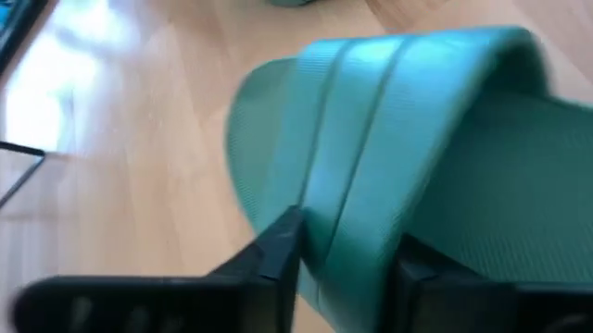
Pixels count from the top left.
Q1. Along the viewing direction, how far away is pixel (x=180, y=248), in centimetres?
A1. 20.9

Q2. Depth estimate for pixel (x=412, y=115), please. In centimetres, please.
A2. 7.8

Q3. I want to know how far pixel (x=297, y=269) is from the camera. In centimetres, please.
A3. 9.2

Q4. please estimate depth for pixel (x=245, y=166)
In centimetres, please.
A4. 16.1

Q5. Please report the distance between the lens and pixel (x=507, y=197). In centimetres, please.
A5. 11.0

Q6. Which is farther from the spot the photo was taken from, pixel (x=143, y=34) or pixel (x=58, y=156)?
A6. pixel (x=58, y=156)

Q7. Kindly provide the distance between pixel (x=297, y=269) and pixel (x=180, y=248). In centimetres, please.
A7. 14.5

